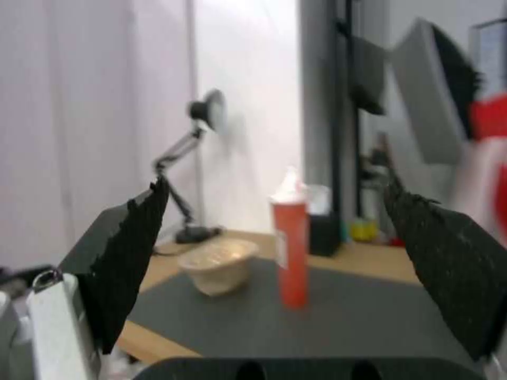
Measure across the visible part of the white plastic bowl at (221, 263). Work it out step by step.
Real size ≈ 13.3 cm
Edges: (211, 241), (233, 289)
Apparent size = √((233 − 211)² + (289 − 241)²) = 53 px
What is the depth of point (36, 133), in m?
0.995
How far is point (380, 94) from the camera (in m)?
1.258
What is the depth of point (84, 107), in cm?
114.8
